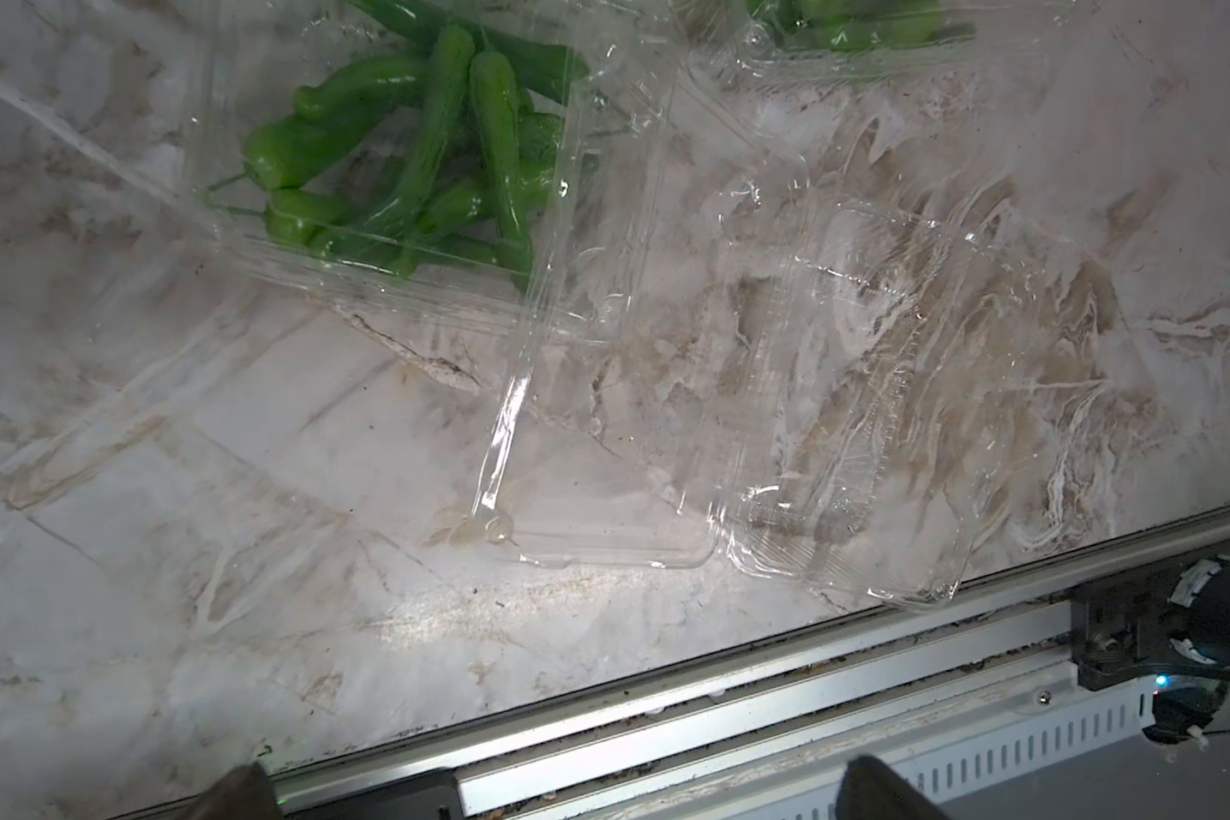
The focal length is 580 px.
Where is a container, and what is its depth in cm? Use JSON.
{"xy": [280, 27], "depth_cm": 25.9}
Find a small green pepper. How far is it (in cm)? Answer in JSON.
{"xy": [389, 77], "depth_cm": 24.0}
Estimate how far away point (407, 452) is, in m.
0.293
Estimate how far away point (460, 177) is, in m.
0.250
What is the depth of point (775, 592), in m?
0.343
